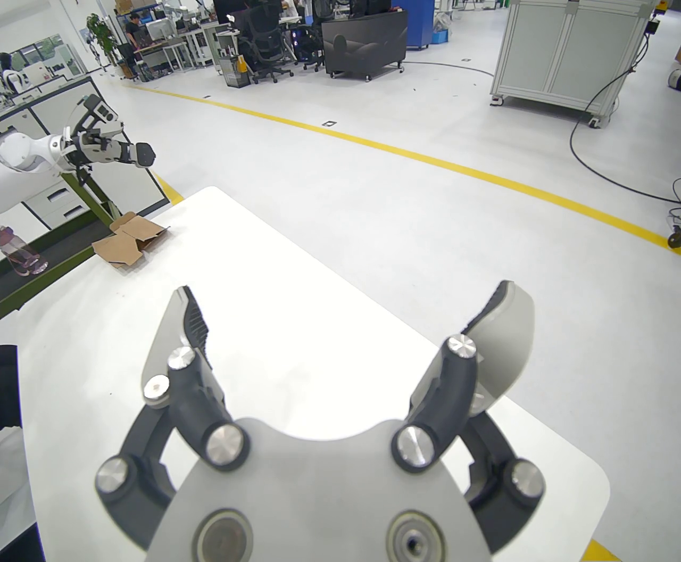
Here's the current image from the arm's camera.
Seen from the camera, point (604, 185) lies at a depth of 1.48 meters.
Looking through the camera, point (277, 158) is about 2.10 meters away.
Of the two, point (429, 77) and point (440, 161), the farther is point (429, 77).
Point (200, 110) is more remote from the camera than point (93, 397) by 2.57 meters.
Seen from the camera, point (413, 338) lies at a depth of 0.39 meters.
